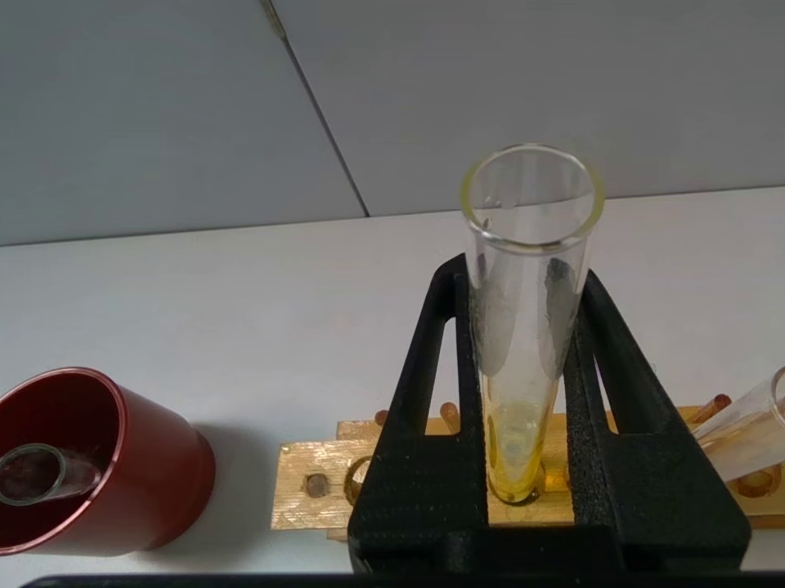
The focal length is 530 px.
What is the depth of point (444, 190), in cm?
37.0
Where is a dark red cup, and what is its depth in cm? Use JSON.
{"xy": [146, 466], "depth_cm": 24.6}
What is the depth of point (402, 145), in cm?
32.9
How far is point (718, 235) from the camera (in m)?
0.355
